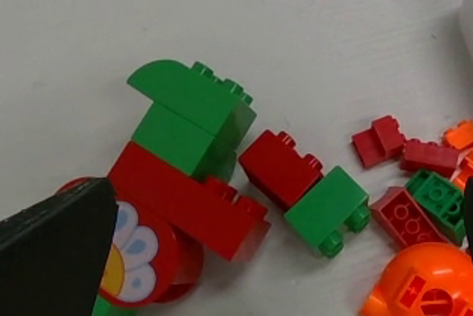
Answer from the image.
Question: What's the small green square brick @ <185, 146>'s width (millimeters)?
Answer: 17 millimeters.

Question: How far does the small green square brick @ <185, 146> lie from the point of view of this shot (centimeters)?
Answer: 23.6 centimeters.

